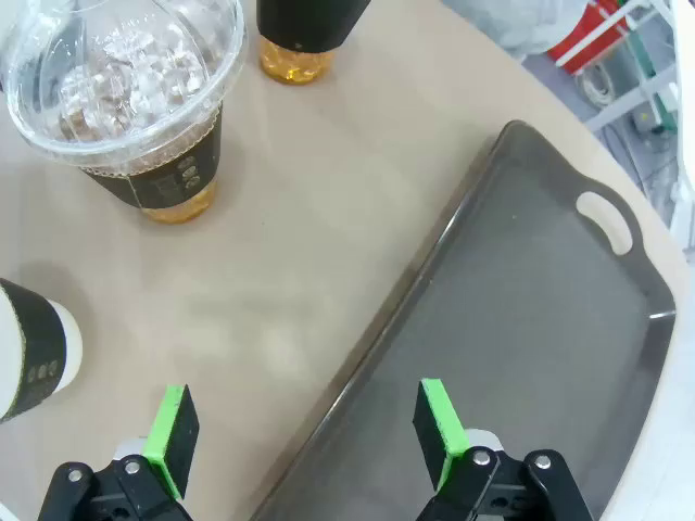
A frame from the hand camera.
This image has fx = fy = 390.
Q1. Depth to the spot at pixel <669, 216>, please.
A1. around 180.1 centimeters

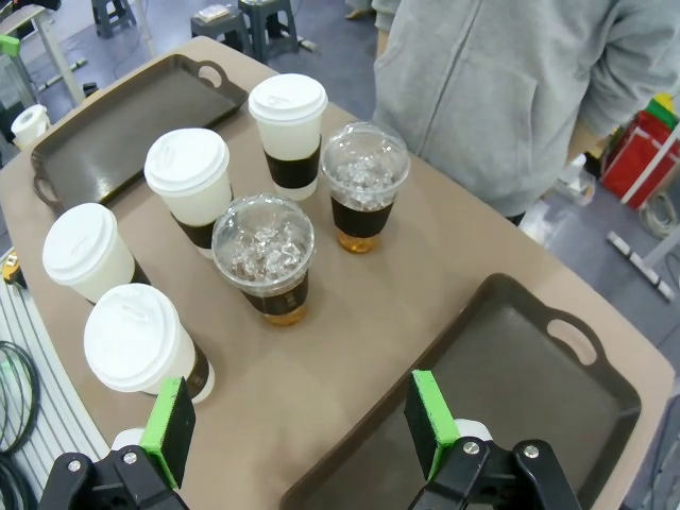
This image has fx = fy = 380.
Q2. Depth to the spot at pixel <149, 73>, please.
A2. around 68.1 centimeters

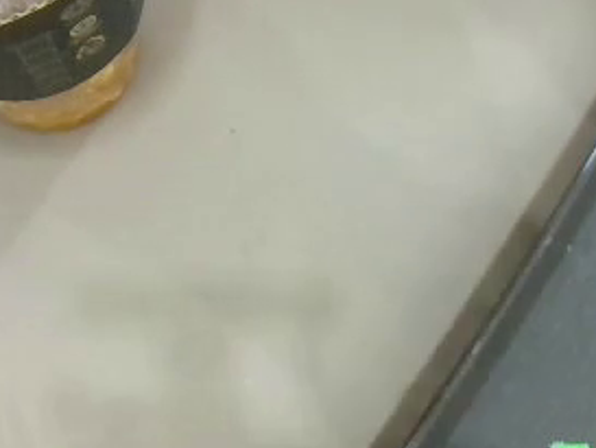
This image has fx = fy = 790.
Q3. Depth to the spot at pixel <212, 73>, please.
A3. around 26.1 centimeters

